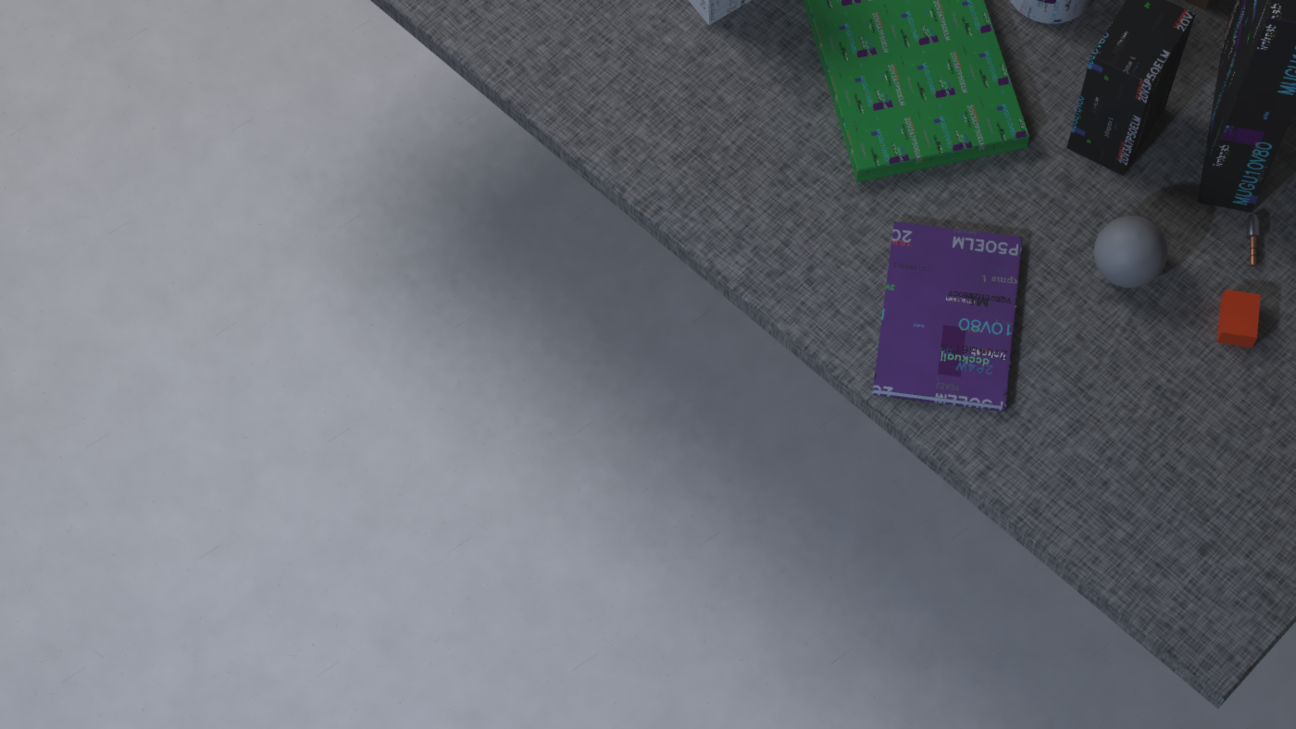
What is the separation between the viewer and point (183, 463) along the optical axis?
2.749 meters

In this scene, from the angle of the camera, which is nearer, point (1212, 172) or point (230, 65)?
point (1212, 172)

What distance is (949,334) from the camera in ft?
6.727

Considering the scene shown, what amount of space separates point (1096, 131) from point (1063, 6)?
15.5cm

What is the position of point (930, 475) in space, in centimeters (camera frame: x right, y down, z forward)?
(34.4, 13.4, 270.8)

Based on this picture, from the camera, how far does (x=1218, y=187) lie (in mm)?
2082

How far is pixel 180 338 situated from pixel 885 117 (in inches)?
42.78

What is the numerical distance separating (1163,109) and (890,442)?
69.8cm

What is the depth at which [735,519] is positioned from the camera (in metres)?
2.692

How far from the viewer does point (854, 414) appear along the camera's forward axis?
2746 millimetres

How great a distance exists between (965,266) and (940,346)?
0.087 metres

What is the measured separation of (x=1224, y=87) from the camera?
2081 millimetres

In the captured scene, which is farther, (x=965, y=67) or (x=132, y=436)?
(x=132, y=436)

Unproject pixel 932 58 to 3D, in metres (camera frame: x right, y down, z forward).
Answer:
(0.277, -0.297, 2.167)

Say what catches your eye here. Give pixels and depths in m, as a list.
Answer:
- book (948,316): 2.058 m
- box (1129,81): 2.000 m

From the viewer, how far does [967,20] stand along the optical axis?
2.184 metres

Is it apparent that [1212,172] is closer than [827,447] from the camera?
Yes

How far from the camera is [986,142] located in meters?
2.124
